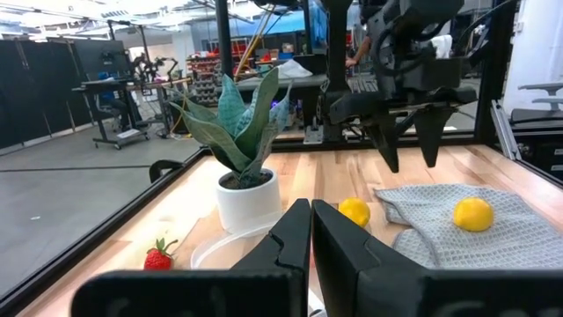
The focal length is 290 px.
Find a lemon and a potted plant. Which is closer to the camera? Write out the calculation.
Lemon: pixel (473, 214), depth ≈ 35.0 cm
Potted plant: pixel (239, 131), depth ≈ 39.8 cm
Depths: 35.0 < 39.8
Answer: lemon
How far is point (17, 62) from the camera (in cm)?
352.4
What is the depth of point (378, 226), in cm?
40.7
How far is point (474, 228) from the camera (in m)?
0.35
